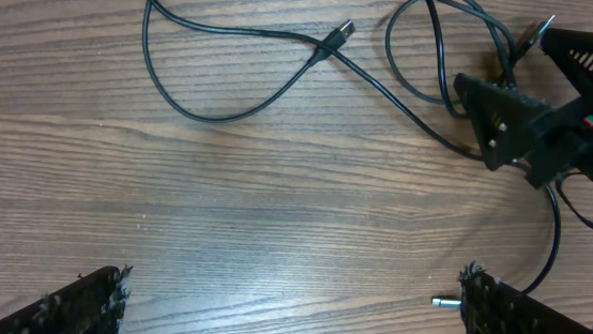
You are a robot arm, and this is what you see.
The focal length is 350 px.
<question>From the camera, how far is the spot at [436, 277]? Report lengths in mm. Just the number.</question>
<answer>360</answer>
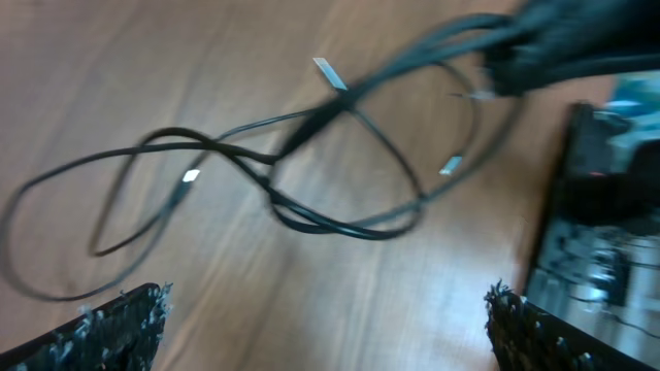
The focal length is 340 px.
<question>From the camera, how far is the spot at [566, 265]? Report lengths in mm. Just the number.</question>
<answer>417</answer>
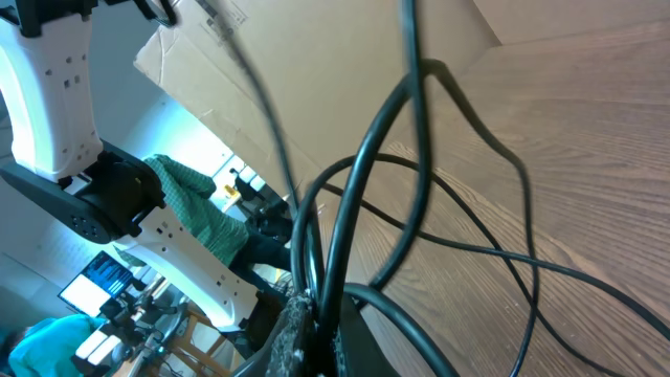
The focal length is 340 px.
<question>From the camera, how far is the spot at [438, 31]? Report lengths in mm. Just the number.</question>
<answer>997</answer>
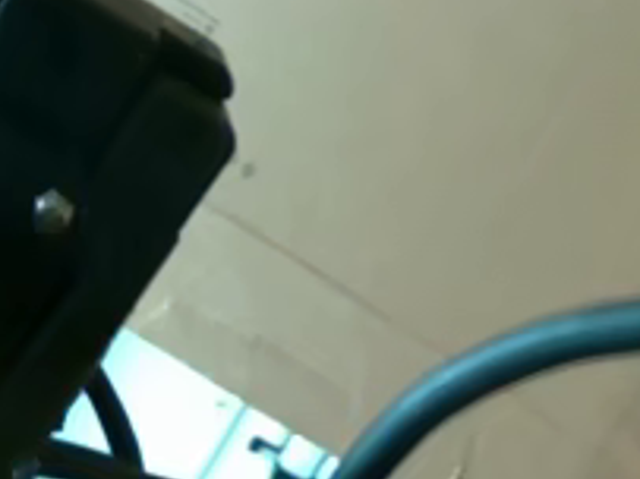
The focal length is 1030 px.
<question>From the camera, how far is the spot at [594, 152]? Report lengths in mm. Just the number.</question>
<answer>1020</answer>
